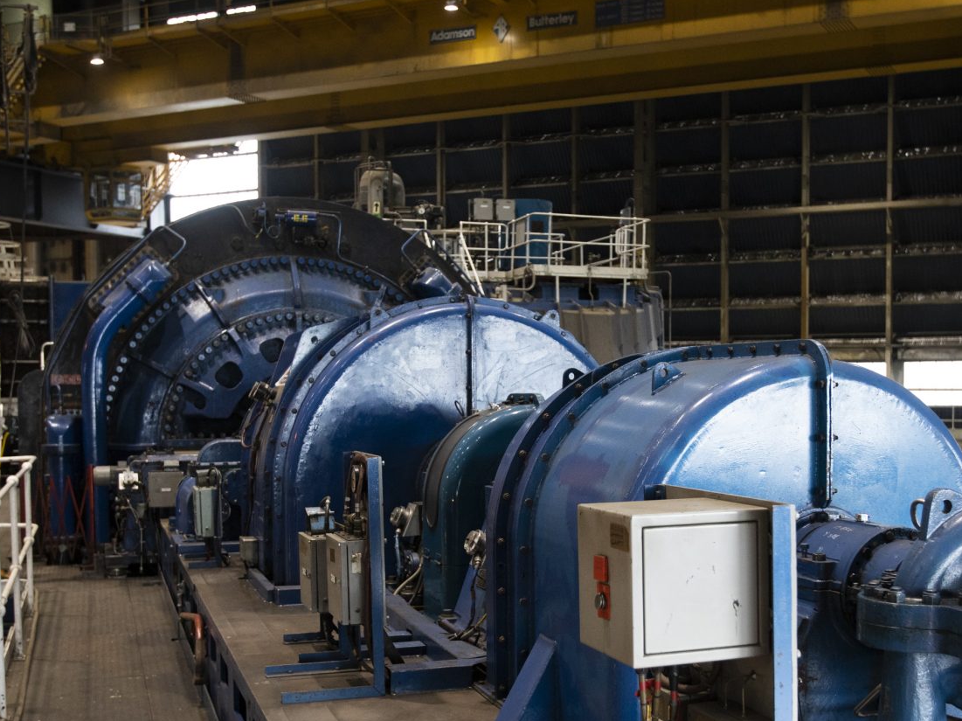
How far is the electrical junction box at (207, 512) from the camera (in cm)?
840.6
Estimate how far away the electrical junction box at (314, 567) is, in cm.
550.4
